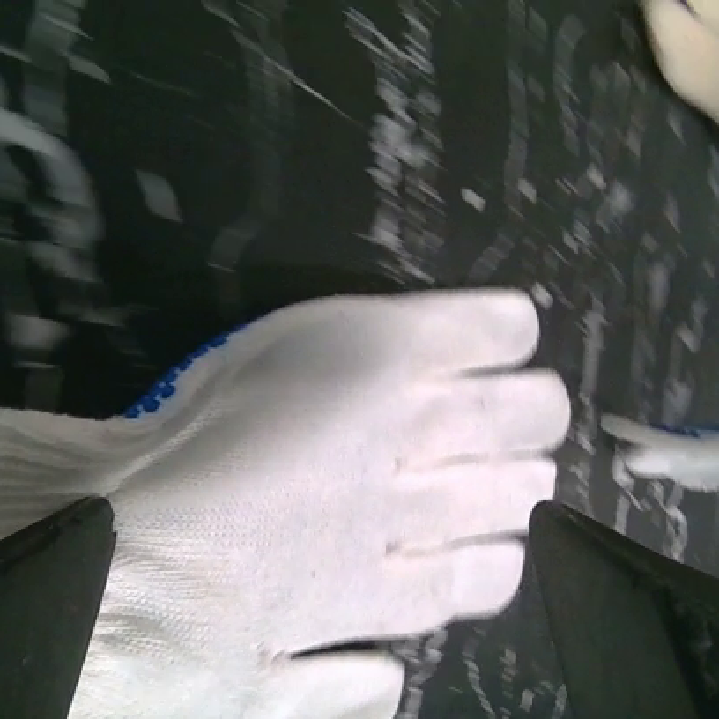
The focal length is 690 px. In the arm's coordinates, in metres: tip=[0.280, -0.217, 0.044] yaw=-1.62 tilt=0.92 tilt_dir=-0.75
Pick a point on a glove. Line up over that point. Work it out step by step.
Glove: at (328, 483)
Where the gripper would land: (252, 488)
Error right in the picture ≈ 0.025 m
Error up in the picture ≈ -0.005 m
Picture right, in the arm's axes = (cos(yaw), sin(yaw)) = (cos(-1.62), sin(-1.62)) = (-0.049, -0.999)
Picture up, in the arm's axes = (-sin(yaw), cos(yaw)) = (0.999, -0.049)
Move = error right × picture right + error up × picture up = 0.025 × (-0.049, -0.999) + (-0.005) × (0.999, -0.049) = (-0.006, -0.025) m
Goal = tip + move = (0.280, -0.217) + (-0.006, -0.025) = (0.274, -0.242) m
Distance to move = √((-0.006)² + (-0.025)²) = 0.026 m
Lined up before the move (within 0.02 m)? 0.026 ≥ 0.02, so no
